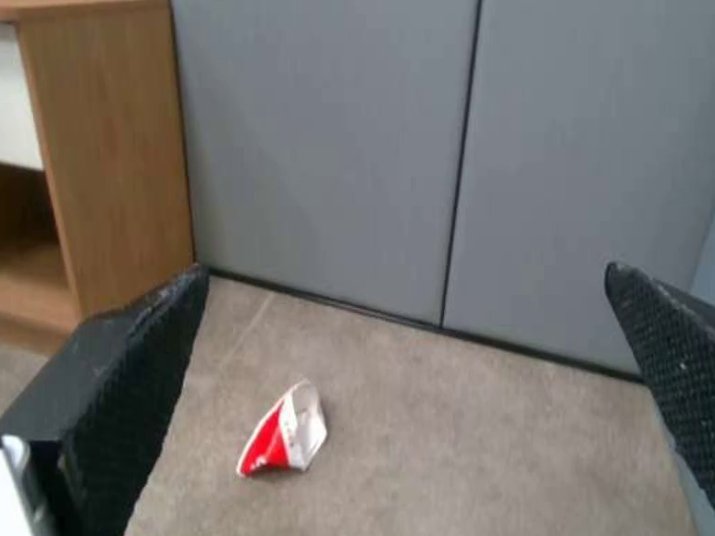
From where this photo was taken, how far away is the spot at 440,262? Roughly 86.8 centimetres from the viewpoint.
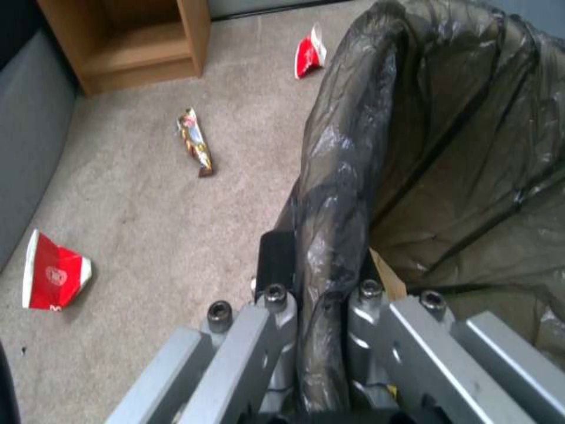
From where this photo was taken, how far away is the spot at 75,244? Roughly 66.0 centimetres from the viewpoint.
